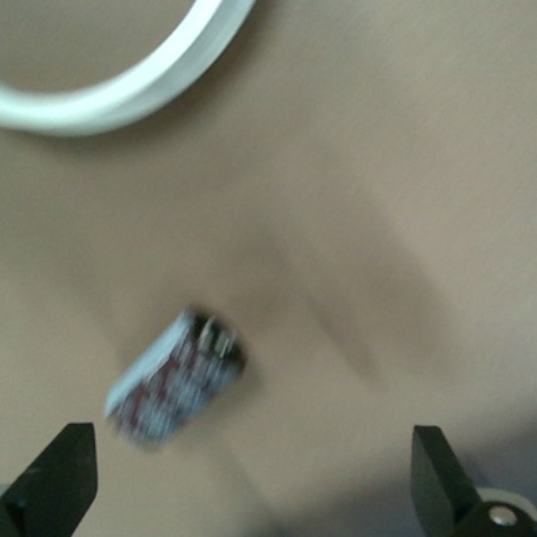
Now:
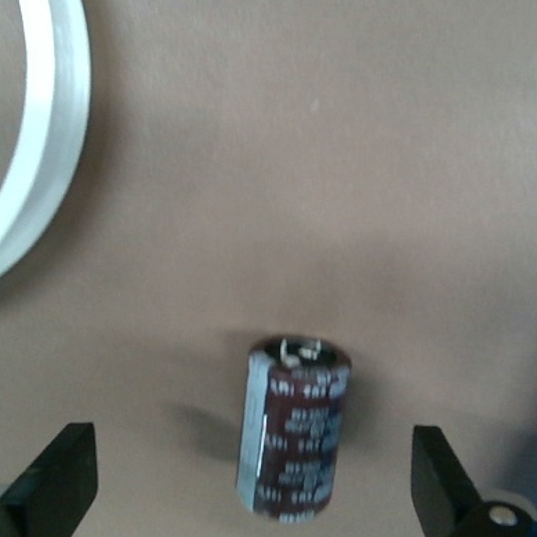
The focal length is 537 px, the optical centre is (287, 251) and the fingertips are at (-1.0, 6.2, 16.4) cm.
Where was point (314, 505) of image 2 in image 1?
[146, 448]
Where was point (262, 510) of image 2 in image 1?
[113, 421]
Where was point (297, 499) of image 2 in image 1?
[138, 434]
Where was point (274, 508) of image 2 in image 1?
[120, 426]
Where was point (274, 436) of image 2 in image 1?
[153, 383]
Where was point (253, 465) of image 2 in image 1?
[127, 390]
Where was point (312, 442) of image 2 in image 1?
[174, 408]
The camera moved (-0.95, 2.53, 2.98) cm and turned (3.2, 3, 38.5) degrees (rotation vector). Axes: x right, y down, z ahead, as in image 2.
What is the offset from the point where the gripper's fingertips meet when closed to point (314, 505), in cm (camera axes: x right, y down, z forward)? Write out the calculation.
Match in image 1: (146, 448)
Lens distortion: small
Without the rotation = (146, 448) rotated by (-3.2, -3, -38.5) degrees = (283, 539)
Disparity in y = 539 - 505 = 34 px
Pixels from centre = 539 - 251 = 288 px
Depth = (focal length * move down - pixels from centre * move ahead) / disparity = (537 * 2.53 - 288 * 2.98) / 34 = (1358.61 - 858.24) / 34 = 500.37 / 34 = 14.7 cm
Right of the camera = (x - centre x) * depth / focal length = (314 - 287) * 14.7 / 537 = 0.7 cm
Down from the camera = (y - centre y) * depth / focal length = (505 - 251) * 14.7 / 537 = 7.0 cm
From the fingertips = (right, down, depth) - fingertips = (0.7, 7.0, 14.7) - (-1.0, 6.2, 16.4) = (1.7, 0.8, -1.7) cm
Between the fingers? yes
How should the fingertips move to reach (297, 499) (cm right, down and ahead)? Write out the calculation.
Match in image 1: (138, 434)
Lens distortion: small
Without the rotation = (138, 434) rotated by (-3.2, -3, -38.5) degrees = (268, 533)
Disparity in y = 533 - 499 = 34 px
Pixels from centre = 533 - 251 = 282 px
Depth = (focal length * move down - pixels from centre * move ahead) / disparity = (537 * 2.53 - 282 * 2.98) / 34 = (1358.61 - 840.36) / 34 = 518.25 / 34 = 15.2 cm
Right of the camera = (x - centre x) * depth / focal length = (297 - 287) * 15.2 / 537 = 0.3 cm
Down from the camera = (y - centre y) * depth / focal length = (499 - 251) * 15.2 / 537 = 7.0 cm
From the fingertips = (right, down, depth) - fingertips = (0.3, 7.0, 15.2) - (-1.0, 6.2, 16.4) = (1.3, 0.8, -1.2) cm
Between the fingers? yes
